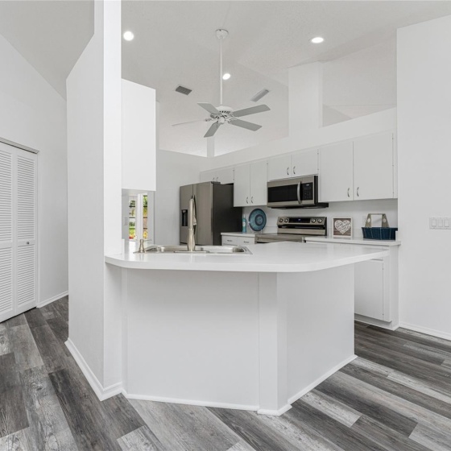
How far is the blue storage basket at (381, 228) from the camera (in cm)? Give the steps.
Opposite edges: (361, 228), (397, 228)
Physical span ≈ 38.7 cm
Apparent span = 397 - 361 = 36 px
Focal length ≈ 300 px
Depth = focal length * physical span / apparent span = 300 * 38.7 / 36 = 322.5 cm
